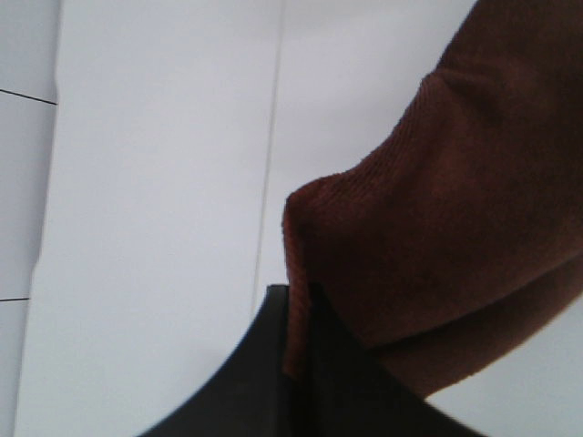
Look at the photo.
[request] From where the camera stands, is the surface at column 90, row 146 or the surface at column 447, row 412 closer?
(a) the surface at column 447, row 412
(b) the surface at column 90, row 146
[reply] (a) the surface at column 447, row 412
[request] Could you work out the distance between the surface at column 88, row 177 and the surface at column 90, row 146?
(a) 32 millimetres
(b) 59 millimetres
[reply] (b) 59 millimetres
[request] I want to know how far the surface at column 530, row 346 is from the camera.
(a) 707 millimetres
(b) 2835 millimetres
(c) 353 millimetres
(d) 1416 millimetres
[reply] (c) 353 millimetres
